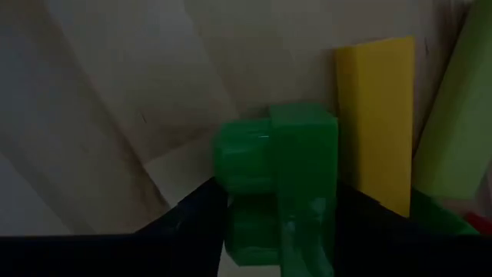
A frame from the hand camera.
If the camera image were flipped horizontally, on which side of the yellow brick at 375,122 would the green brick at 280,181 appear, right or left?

right

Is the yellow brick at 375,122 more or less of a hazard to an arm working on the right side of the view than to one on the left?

more

